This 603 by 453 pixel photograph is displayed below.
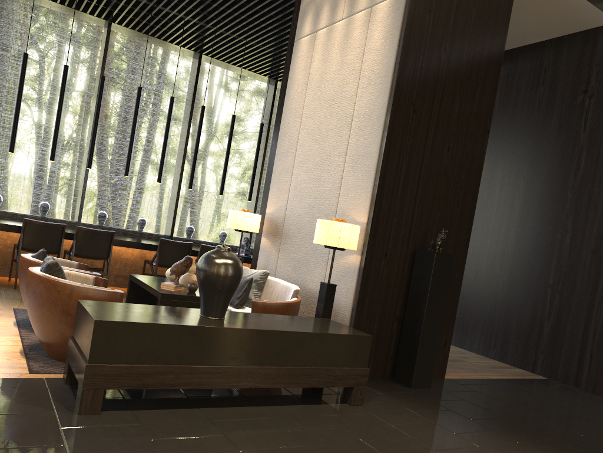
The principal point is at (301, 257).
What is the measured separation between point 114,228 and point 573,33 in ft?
23.4

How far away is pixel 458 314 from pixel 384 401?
12.2 feet

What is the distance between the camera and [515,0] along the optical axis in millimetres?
5883

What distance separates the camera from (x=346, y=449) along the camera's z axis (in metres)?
2.94

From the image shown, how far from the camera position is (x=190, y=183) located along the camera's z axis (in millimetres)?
7850

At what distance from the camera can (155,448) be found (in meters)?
2.54

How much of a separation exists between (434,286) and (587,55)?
387 centimetres

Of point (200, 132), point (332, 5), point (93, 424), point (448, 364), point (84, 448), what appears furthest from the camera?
point (200, 132)

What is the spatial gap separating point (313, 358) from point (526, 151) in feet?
15.6

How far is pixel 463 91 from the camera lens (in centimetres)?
485

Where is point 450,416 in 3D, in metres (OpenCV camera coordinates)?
(1.12, 1.19, 3.91)

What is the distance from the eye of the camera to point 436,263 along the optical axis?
452 cm

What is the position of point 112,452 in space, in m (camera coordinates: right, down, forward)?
(-0.88, 0.91, 2.42)

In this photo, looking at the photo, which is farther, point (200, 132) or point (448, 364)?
point (200, 132)

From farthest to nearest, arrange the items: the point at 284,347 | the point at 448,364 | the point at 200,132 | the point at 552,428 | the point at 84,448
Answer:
the point at 200,132
the point at 448,364
the point at 552,428
the point at 284,347
the point at 84,448

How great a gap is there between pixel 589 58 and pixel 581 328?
3.20 m

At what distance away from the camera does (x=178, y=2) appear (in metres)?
7.07

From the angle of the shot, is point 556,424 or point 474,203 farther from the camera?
point 474,203

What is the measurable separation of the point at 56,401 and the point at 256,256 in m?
3.52

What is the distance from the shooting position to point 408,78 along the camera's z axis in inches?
177

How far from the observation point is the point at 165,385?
9.87 feet

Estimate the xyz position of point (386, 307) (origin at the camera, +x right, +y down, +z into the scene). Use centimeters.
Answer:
(76, 44, 466)
